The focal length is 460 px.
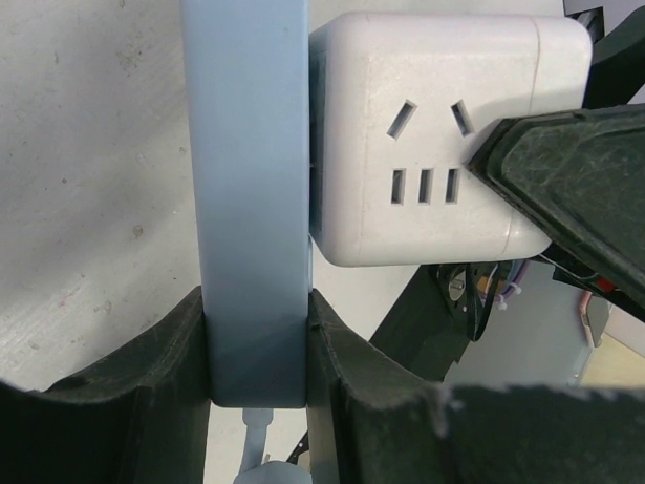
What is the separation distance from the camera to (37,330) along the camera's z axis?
177 millimetres

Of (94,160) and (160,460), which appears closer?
(160,460)

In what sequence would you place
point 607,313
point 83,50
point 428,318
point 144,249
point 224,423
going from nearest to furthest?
1. point 83,50
2. point 144,249
3. point 224,423
4. point 428,318
5. point 607,313

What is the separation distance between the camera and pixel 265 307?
113 mm

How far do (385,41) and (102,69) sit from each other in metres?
0.139

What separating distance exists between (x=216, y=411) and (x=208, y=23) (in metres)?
0.220

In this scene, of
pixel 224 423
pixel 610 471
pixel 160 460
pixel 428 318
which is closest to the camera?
pixel 610 471

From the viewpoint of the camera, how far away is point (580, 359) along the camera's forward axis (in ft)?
2.674

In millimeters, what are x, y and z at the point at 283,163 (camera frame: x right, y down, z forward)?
(-9, -17, 100)

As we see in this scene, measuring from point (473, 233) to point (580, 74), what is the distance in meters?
0.039

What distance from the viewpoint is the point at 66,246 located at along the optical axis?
0.180 meters

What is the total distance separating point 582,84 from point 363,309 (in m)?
0.254

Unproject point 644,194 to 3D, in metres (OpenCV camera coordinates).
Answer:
(0.069, -0.010, 0.104)

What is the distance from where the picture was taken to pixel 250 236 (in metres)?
0.106

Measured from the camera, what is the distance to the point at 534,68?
97mm

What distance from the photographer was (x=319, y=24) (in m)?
0.260

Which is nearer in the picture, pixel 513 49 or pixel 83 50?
pixel 513 49

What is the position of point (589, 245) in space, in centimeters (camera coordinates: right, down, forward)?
(5.8, 0.1, 10.4)

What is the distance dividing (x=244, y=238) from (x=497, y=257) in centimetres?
6.1

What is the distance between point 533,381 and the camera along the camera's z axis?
2.164 ft

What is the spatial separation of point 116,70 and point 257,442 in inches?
6.16

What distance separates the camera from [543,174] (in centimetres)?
9.9

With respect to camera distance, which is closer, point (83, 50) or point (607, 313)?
point (83, 50)
